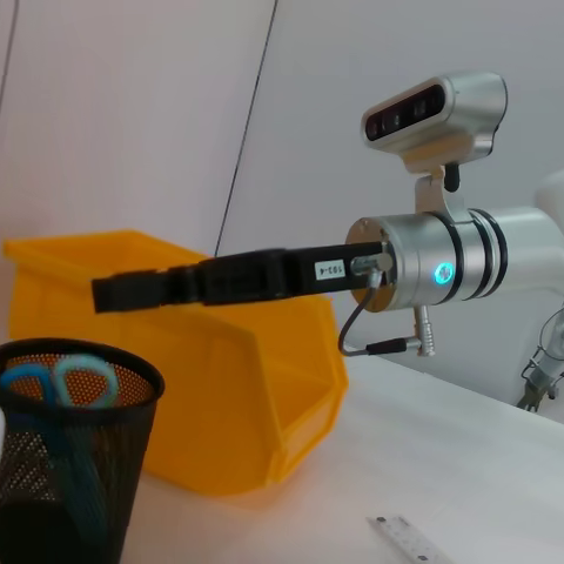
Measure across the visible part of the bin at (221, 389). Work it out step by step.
Physical size ≈ 23.7 cm
Edges: (11, 308), (334, 420)
Size in the image = sqrt((334 - 11)^2 + (420 - 308)^2) = 342 px
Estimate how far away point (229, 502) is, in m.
0.472
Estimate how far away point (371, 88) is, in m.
0.838
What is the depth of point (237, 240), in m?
0.920
